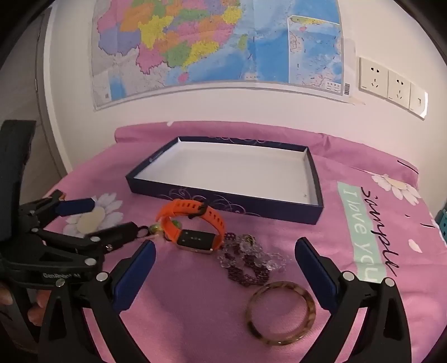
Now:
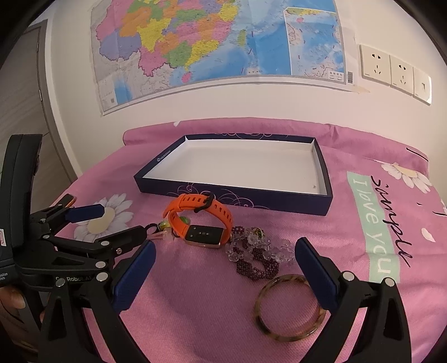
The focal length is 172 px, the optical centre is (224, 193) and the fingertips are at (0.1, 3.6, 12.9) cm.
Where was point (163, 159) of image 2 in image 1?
[155, 160]
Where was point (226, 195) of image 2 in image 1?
[218, 200]
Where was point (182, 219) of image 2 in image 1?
[174, 223]
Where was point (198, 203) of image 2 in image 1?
[193, 210]
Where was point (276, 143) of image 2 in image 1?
[269, 149]
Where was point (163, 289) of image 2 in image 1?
[155, 291]
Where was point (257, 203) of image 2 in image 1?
[248, 210]
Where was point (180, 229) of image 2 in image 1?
[172, 233]
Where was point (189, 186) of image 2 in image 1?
[181, 189]
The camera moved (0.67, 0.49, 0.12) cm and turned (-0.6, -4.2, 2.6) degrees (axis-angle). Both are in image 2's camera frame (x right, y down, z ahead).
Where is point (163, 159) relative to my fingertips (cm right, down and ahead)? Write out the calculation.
In image 1: (155, 160)
Lens distortion: small
Without the rotation = (155, 160) rotated by (0.6, 4.2, -2.6) degrees = (168, 162)
Parallax in x = 168 - 163 = 5 px, too small to triangulate
Estimated depth ≈ 33.1 cm
Right of the camera ≈ -12.4 cm
Down from the camera ≈ -6.9 cm
Offset = (right, down, depth) - fingertips = (-12.4, -6.9, 33.1) - (0.1, 3.6, 12.9) = (-12.5, -10.5, 20.2) cm
Between the fingers? no
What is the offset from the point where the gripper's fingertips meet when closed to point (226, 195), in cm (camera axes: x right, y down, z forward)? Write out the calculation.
In image 1: (218, 200)
Lens distortion: small
Without the rotation = (218, 200) rotated by (0.6, 4.2, -2.6) degrees = (231, 198)
Parallax in x = 231 - 226 = 5 px, too small to triangulate
Estimated depth ≈ 21.7 cm
Right of the camera = (x - centre x) × depth / focal length = (226 - 224) × 21.7 / 172 = 0.3 cm
Down from the camera = (y - centre y) × depth / focal length = (195 - 193) × 21.7 / 172 = 0.3 cm
Offset = (right, down, depth) - fingertips = (0.3, 0.3, 21.7) - (0.1, 3.6, 12.9) = (0.2, -3.3, 8.8) cm
Between the fingers? no
